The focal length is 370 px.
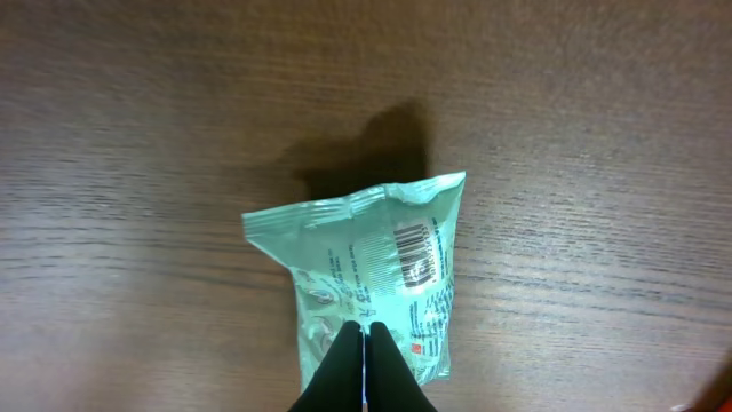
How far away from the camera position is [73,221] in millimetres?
168

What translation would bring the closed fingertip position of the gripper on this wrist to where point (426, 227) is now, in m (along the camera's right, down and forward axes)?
(0.022, -0.027, 0.034)

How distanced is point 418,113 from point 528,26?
4.8cm

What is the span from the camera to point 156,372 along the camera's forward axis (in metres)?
0.216

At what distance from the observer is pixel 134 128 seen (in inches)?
5.80

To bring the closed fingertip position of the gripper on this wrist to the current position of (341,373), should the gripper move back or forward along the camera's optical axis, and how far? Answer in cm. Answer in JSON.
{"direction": "back", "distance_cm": 2.8}

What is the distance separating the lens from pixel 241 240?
0.172 meters

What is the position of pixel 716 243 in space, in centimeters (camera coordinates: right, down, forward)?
(16.4, 1.8, 17.0)

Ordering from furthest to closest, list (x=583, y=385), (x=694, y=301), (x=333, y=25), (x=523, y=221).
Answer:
(x=583, y=385) > (x=694, y=301) > (x=523, y=221) > (x=333, y=25)

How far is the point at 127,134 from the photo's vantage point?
14.8cm

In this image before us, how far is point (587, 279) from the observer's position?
0.181 metres

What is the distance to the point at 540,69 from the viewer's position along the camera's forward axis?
0.135 meters

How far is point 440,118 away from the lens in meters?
0.144

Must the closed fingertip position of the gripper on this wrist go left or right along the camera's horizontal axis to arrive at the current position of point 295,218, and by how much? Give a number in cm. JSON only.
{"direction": "left", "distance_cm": 2.4}

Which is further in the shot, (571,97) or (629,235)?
(629,235)

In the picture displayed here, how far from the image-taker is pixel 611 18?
0.127 m

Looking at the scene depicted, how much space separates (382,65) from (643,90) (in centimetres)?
9.9

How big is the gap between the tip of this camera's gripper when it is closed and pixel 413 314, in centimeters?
4.5

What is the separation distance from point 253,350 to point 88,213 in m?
0.108

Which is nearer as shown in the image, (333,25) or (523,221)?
(333,25)

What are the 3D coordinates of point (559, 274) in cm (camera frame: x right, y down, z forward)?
(9.6, 3.4, 17.9)

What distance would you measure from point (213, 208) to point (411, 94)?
0.098m

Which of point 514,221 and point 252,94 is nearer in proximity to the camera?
point 252,94

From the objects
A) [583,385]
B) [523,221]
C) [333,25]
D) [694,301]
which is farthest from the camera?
[583,385]

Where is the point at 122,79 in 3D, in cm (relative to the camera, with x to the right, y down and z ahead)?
(-9.0, -4.7, 13.8)

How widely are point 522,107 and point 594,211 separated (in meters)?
0.061

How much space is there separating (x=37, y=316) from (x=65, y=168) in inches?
3.85
